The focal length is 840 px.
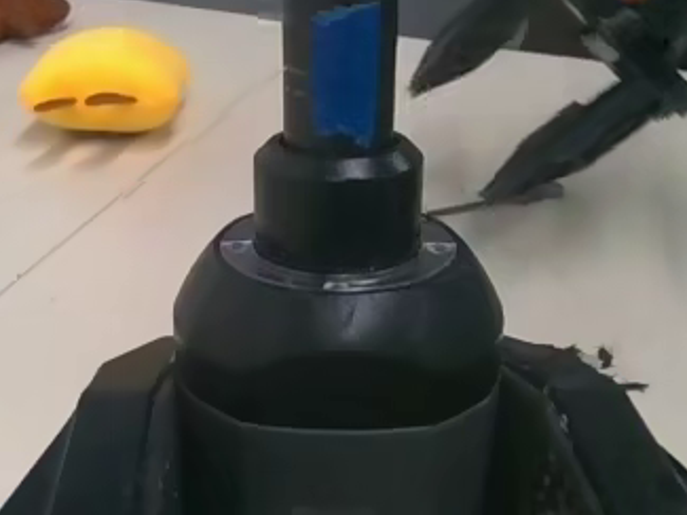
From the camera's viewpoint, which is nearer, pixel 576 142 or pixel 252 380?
pixel 252 380

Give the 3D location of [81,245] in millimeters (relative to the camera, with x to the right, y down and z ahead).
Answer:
(-122, -5, 381)

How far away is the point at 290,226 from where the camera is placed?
0.256 ft

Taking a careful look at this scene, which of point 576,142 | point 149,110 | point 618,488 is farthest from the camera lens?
point 149,110

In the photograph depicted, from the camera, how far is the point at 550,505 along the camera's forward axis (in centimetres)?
7.3

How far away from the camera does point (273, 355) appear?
7.4 cm

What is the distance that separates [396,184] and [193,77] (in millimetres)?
484

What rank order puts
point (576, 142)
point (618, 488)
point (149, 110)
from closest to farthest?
point (618, 488) → point (576, 142) → point (149, 110)

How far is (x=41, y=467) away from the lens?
6.7 cm

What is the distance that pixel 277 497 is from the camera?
78mm

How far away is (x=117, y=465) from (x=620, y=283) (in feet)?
1.090

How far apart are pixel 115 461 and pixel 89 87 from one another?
1.408 ft

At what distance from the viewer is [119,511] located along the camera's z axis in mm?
63

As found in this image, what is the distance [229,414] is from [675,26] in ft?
1.000

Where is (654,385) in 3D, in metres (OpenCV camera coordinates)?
(0.114, 0.048, 0.319)

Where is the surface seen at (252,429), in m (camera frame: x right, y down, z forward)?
(-0.008, 0.016, 0.076)

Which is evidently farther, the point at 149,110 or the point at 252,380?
the point at 149,110

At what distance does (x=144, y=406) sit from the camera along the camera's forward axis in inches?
2.92

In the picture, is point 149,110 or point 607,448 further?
point 149,110

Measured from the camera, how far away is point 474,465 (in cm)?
8.1

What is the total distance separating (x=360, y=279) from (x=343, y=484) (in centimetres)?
1.9

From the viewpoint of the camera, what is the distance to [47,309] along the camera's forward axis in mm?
339

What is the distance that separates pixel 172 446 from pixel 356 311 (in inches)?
0.87
